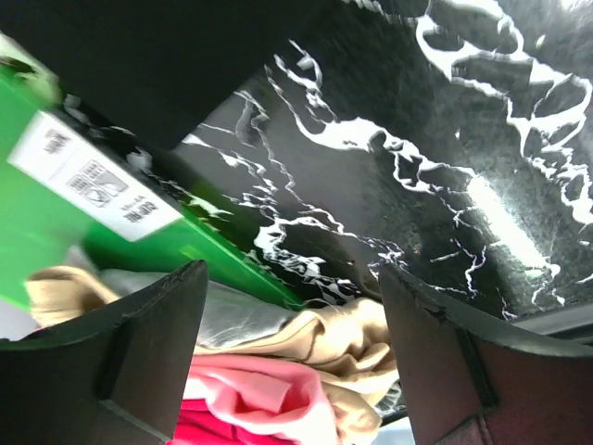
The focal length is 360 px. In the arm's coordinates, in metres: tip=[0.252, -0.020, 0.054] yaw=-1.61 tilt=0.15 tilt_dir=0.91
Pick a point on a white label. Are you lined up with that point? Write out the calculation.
White label: at (52, 153)
Where the gripper would land: (306, 200)
Error right in the picture ≈ -0.114 m
Error up in the picture ≈ 0.028 m
Picture right, in the arm's axes = (cos(yaw), sin(yaw)) = (cos(-1.61), sin(-1.61)) = (-0.039, -0.999)
Picture up, in the arm's axes = (-sin(yaw), cos(yaw)) = (0.999, -0.039)
Move = error right × picture right + error up × picture up = -0.114 × (-0.039, -0.999) + 0.028 × (0.999, -0.039) = (0.032, 0.113) m
Target = tip + move = (0.252, -0.020) + (0.032, 0.113) = (0.284, 0.093) m
Length of the move = √(0.032² + 0.113²) = 0.117 m
Lined up (within 0.02 m)? 0.117 ≥ 0.02, so no
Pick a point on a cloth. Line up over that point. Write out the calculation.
Cloth: at (266, 396)
Where the gripper would land: (306, 200)
Error right in the picture ≈ -0.011 m
Error up in the picture ≈ -0.079 m
Picture right, in the arm's axes = (cos(yaw), sin(yaw)) = (cos(-1.61), sin(-1.61)) = (-0.039, -0.999)
Picture up, in the arm's axes = (-sin(yaw), cos(yaw)) = (0.999, -0.039)
Move = error right × picture right + error up × picture up = -0.011 × (-0.039, -0.999) + (-0.079) × (0.999, -0.039) = (-0.078, 0.014) m
Target = tip + move = (0.252, -0.020) + (-0.078, 0.014) = (0.174, -0.006) m
Length of the move = √((-0.078)² + 0.014²) = 0.079 m
Lined up already (within 0.02 m)? 0.079 ≥ 0.02, so no
